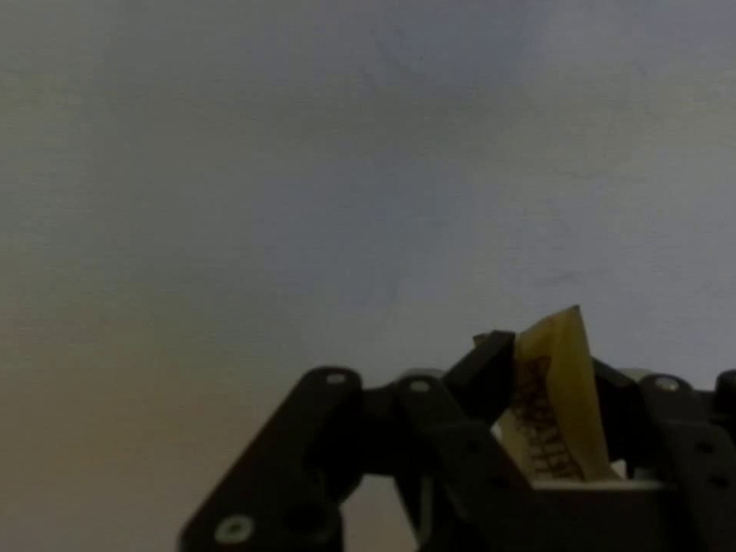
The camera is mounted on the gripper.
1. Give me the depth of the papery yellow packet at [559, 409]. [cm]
13.3 cm
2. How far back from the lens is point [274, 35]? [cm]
18.6 cm
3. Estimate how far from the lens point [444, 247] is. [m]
0.197 m
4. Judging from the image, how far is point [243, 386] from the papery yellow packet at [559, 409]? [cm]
12.1 cm
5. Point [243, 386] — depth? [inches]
8.3 in
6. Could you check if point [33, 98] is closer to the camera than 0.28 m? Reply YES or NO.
YES
